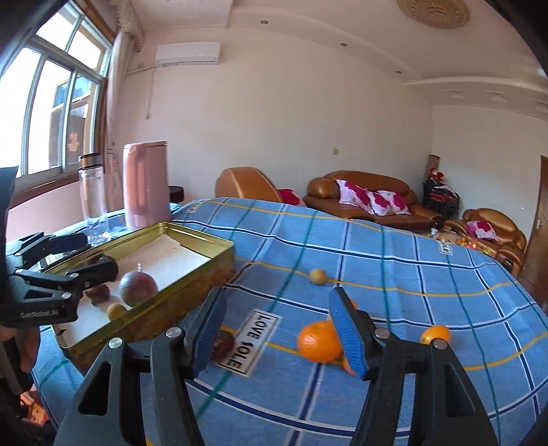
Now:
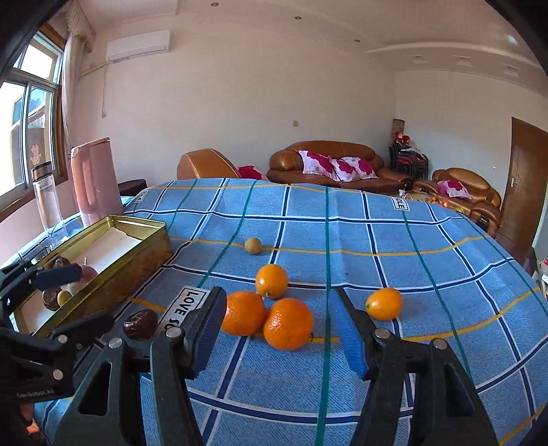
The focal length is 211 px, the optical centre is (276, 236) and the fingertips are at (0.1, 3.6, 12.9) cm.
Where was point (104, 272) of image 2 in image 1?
[171, 286]
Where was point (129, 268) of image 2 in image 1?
[195, 285]
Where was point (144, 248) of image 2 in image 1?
[212, 266]
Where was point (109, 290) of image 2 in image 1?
[173, 304]
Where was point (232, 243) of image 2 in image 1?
[296, 271]
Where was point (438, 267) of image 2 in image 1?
[474, 308]
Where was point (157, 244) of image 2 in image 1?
[224, 263]
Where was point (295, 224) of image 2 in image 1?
[354, 259]
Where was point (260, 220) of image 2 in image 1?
[322, 252]
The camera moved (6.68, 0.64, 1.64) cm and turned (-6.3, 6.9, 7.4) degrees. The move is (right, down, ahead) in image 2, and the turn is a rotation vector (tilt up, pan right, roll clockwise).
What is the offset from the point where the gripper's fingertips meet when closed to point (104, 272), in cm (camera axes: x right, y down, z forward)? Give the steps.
In image 1: (171, 286)
Lens distortion: too large to triangulate
Depth by eye ~ 17.9 cm
Right of the camera ~ -19.8 cm
Down from the camera ~ 4.1 cm
Offset = (right, down, depth) - fingertips = (-19.8, 4.1, 17.9) - (0.1, 3.6, 12.9) = (-19.9, 0.5, 5.0) cm
Between the fingers? no
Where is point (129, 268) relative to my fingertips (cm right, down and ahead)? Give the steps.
In image 1: (195, 285)
Lens distortion: too large to triangulate
Depth by eye ~ 21.9 cm
Right of the camera ~ -18.8 cm
Down from the camera ~ 4.2 cm
Offset = (right, down, depth) - fingertips = (-18.8, 4.2, 21.9) - (0.1, 3.6, 12.9) = (-18.9, 0.6, 9.0) cm
Between the fingers? no
